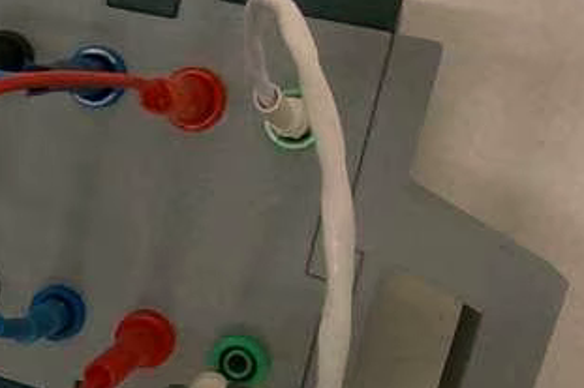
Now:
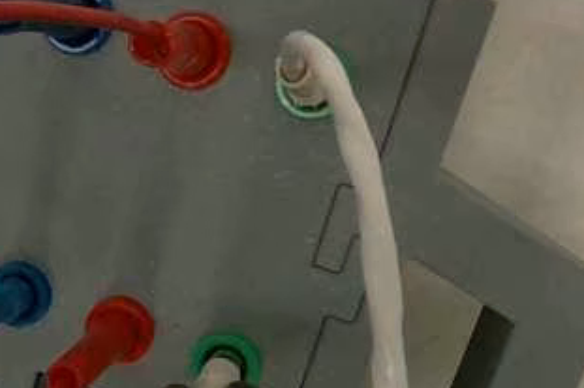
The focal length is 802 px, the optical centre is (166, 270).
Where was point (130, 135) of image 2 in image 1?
[145, 172]
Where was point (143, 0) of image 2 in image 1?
[150, 60]
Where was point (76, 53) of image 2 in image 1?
[96, 106]
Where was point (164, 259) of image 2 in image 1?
[179, 276]
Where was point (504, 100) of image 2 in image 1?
[479, 124]
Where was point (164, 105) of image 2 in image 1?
[172, 146]
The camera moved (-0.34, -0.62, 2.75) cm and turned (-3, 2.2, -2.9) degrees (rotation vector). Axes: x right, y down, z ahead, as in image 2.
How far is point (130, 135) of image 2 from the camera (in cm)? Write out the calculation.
Same point in image 1: (145, 172)
Lens distortion: small
Corrected for the turn = (145, 172) rotated by (3, -2.2, 2.9) degrees = (120, 127)
Disparity in x = 120 - 130 = -10 px
Pixels from centre = 120 - 166 = -46 px
Depth = (focal length * move right - pixels from centre * move ahead) / disparity = (802 * (-0.34) - (-46) * 2.75) / (-10) = (-272.68 - (-126.5)) / (-10) = -146.18 / (-10) = 14.6 cm
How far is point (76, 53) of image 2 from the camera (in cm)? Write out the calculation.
Same point in image 1: (96, 106)
Lens distortion: small
Corrected for the turn = (96, 106) rotated by (3, -2.2, 2.9) degrees = (73, 57)
Disparity in y = 57 - 53 = 4 px, too small to triangulate
Estimated depth ≈ 15.5 cm
